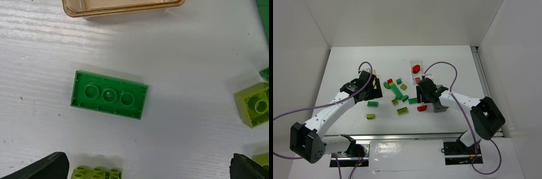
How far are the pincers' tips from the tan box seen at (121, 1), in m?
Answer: About 0.158 m.
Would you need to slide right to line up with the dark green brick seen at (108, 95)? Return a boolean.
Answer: False
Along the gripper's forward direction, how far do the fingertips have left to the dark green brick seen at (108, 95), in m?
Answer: About 0.103 m.
